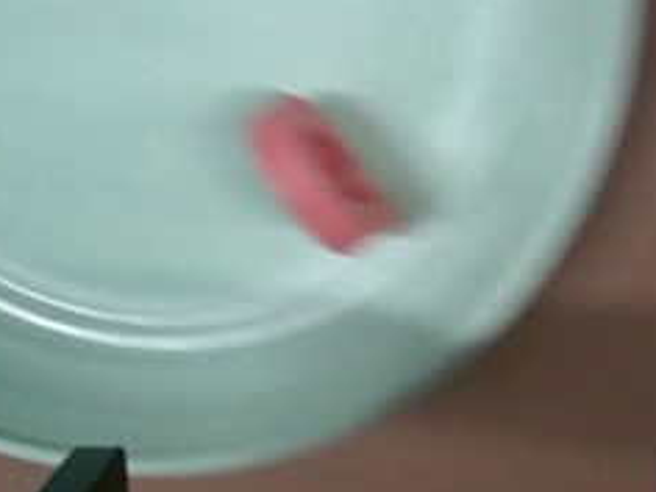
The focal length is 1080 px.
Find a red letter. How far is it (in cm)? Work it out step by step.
Location: (321, 173)
Edges: (259, 106), (371, 240)
Size in the image = sqrt((371 - 259)^2 + (240 - 106)^2) = 175 px
Actual size: about 3.5 cm
Depth = focal length * actual size / size in the image = 1080 * 3.5 / 175 = 21.6 cm
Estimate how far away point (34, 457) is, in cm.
21.4
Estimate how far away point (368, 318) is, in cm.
21.7
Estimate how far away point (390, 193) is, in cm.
21.6
